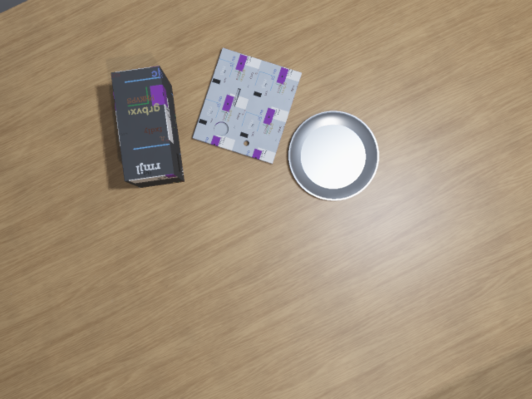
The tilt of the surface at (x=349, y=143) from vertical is 90 deg.
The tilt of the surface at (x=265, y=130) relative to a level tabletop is 0 deg.
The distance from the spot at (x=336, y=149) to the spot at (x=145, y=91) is 29.2 centimetres.
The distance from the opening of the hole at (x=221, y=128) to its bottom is 0.6 centimetres.
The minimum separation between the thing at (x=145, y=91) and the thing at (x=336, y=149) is 15.9 centimetres.
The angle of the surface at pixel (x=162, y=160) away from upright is 90 deg.
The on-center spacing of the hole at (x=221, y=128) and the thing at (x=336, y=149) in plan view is 17.3 centimetres.
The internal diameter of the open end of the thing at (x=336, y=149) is 13.2 centimetres.
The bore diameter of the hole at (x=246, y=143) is 0.9 centimetres.
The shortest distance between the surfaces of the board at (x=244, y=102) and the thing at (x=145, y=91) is 2.1 centimetres.
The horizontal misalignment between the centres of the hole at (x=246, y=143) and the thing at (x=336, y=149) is 13.2 centimetres.
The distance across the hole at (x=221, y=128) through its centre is 2.2 centimetres.
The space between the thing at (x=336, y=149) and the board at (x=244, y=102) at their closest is 1.6 centimetres.
